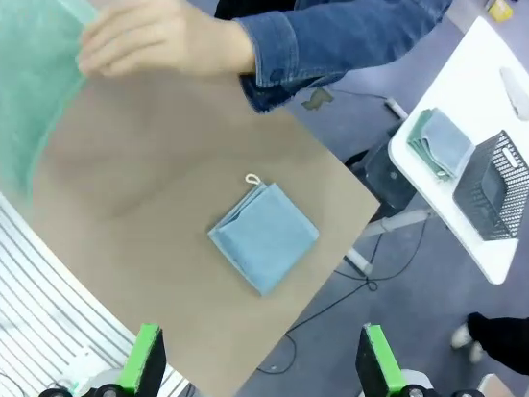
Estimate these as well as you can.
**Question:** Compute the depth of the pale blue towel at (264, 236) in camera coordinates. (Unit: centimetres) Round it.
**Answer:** ~71 cm

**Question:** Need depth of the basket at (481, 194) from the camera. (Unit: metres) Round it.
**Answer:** ~0.82 m

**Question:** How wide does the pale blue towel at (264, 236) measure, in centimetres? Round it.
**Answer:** ~18 cm

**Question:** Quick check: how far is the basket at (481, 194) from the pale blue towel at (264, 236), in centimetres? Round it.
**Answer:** ~62 cm

